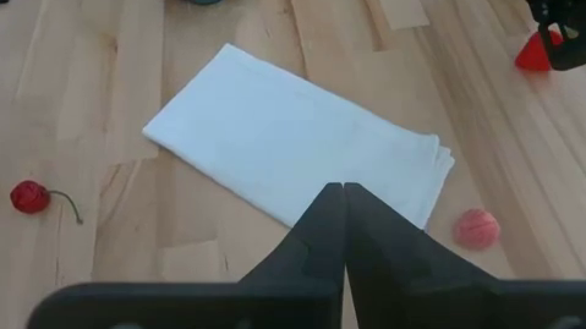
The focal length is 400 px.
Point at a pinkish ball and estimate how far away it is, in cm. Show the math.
Position in the image: (477, 228)
Endpoints: (467, 248), (486, 211)
Apparent size = √((486 − 467)² + (248 − 211)²) = 42 px
Actual size ≈ 3.0 cm
Depth = focal length × actual size ÷ apparent size = 400 × 3.0 ÷ 42 = 28.6 cm
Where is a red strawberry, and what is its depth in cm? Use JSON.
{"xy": [534, 53], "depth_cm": 35.4}
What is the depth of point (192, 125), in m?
0.342
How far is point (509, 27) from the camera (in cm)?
40.1
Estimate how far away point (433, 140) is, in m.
0.315
